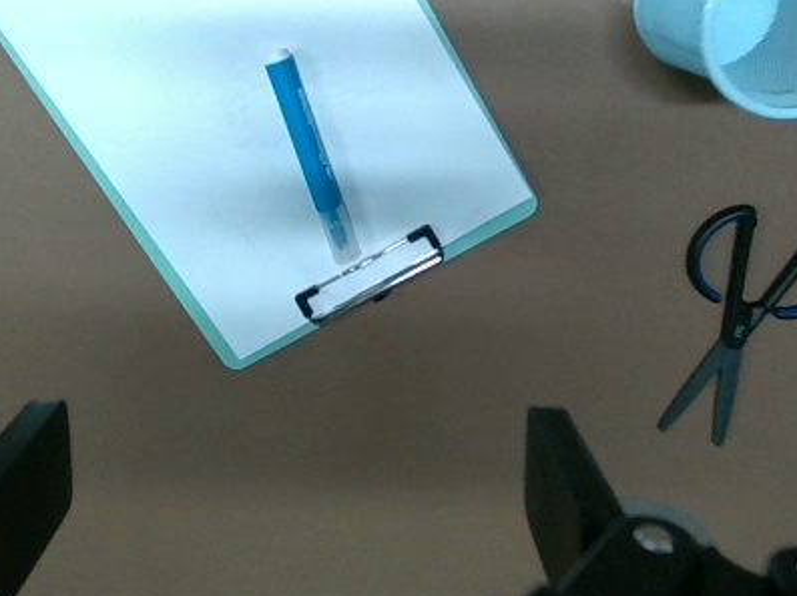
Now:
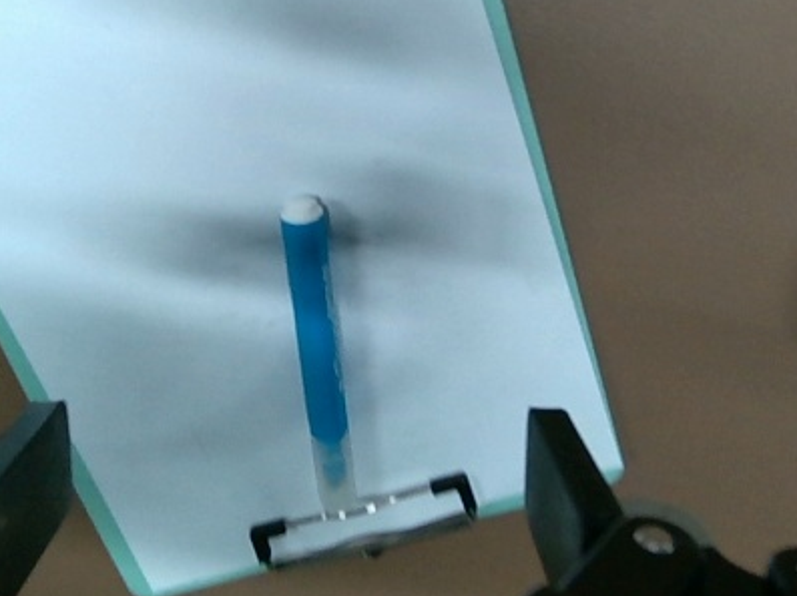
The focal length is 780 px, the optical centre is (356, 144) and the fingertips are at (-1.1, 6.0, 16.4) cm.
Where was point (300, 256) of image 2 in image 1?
[282, 87]
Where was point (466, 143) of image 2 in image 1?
out of view
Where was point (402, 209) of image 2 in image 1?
[342, 45]
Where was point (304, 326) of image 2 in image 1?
[295, 134]
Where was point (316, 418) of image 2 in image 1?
[317, 198]
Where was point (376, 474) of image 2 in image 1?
[370, 237]
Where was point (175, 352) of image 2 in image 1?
[219, 175]
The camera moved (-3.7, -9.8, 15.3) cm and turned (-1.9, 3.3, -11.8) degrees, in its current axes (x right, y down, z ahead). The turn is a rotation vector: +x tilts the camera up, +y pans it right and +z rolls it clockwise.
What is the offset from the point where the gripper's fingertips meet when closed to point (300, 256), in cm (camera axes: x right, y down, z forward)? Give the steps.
Same point in image 1: (282, 87)
Lens distortion: small
Corrected for the turn = (282, 87) rotated by (1.9, -3.3, 11.8) degrees = (252, 42)
Parallax in y = 42 - 256 = -214 px
Pixels from centre = 42 - 144 = -102 px
Depth = (focal length * move down - pixels from centre * move ahead) / parallax = (780 * (-9.8) - (-102) * 15.3) / (-214) = (-7644 - (-1560.6)) / (-214) = -6083.4 / (-214) = 28.4 cm
Right of the camera = (x - centre x) * depth / focal length = (300 - 356) * 28.4 / 780 = -2.0 cm
Down from the camera = (y - centre y) * depth / focal length = (256 - 144) * 28.4 / 780 = 4.1 cm
Offset = (right, down, depth) - fingertips = (-2.0, 4.1, 28.4) - (-1.1, 6.0, 16.4) = (-0.9, -1.9, 12.0) cm
Would closing now pinch that exact spot? no
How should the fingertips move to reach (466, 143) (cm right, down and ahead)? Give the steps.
Same point in image 1: out of view, so can't triangulate
Depth ≈ 27.9 cm
Right of the camera = (x - centre x) * depth / focal length = (466 - 356) * 27.9 / 780 = 3.9 cm
Down from the camera = (y - centre y) * depth / focal length = (143 - 144) * 27.9 / 780 = 0.0 cm
Offset = (right, down, depth) - fingertips = (3.9, 0.0, 27.9) - (-1.1, 6.0, 16.4) = (5.0, -6.0, 11.5) cm
Would closing now pinch that exact spot? no
